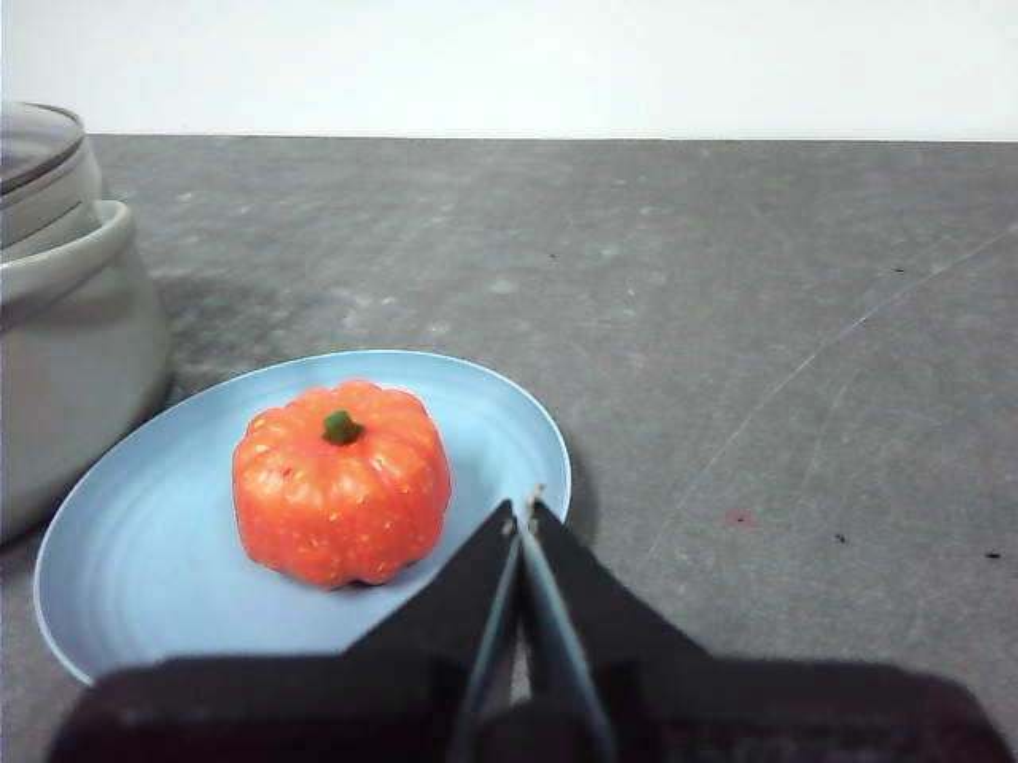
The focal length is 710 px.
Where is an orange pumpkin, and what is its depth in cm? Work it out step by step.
Location: (341, 469)
Opposite edges: (235, 494), (449, 473)
Span in the image = √((449 - 235)² + (494 - 473)²) = 215 px
Real span ≈ 7.4 cm
Depth = focal length · real span / span in the image = 710 · 7.4 / 215 = 24.4 cm
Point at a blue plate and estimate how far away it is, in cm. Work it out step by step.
Location: (147, 579)
Opposite edges: (43, 635), (527, 393)
Span in the image = √((527 - 43)² + (635 - 393)²) = 541 px
Real span ≈ 19.8 cm
Depth = focal length · real span / span in the image = 710 · 19.8 / 541 = 26.0 cm
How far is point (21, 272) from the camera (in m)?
0.239
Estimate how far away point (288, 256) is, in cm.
53.5
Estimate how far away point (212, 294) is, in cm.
48.7
